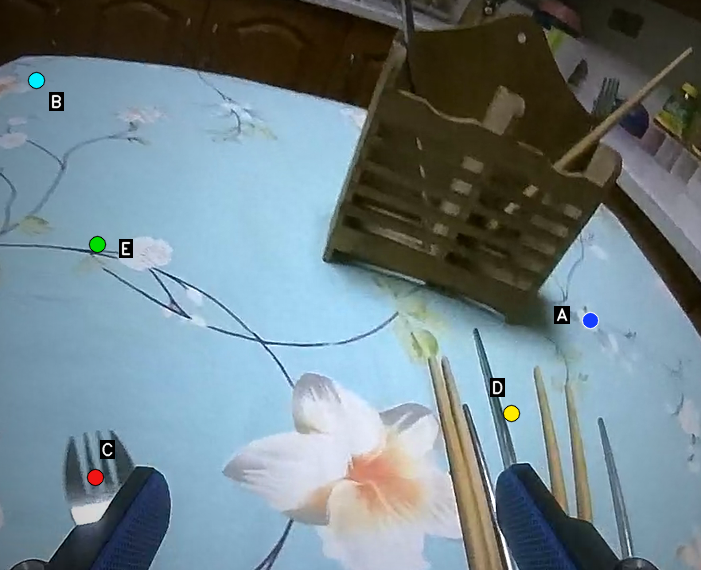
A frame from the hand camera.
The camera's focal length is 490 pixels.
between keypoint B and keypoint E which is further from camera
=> Keypoint B.
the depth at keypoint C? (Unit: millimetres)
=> 190 millimetres.
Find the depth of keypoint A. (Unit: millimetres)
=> 422 millimetres.
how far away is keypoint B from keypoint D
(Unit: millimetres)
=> 555 millimetres.
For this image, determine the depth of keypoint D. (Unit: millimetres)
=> 300 millimetres.
